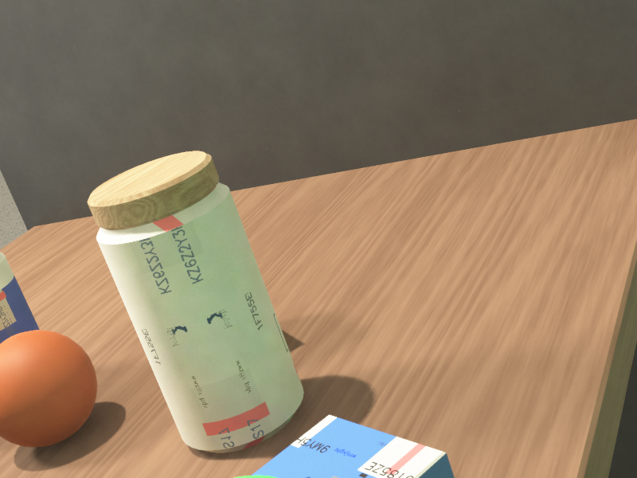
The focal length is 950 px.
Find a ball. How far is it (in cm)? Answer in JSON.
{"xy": [44, 388], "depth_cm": 51.6}
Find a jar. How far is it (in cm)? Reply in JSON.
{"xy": [197, 301], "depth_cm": 44.5}
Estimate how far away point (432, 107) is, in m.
0.816
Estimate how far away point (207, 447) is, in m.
0.475
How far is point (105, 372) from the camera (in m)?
0.622
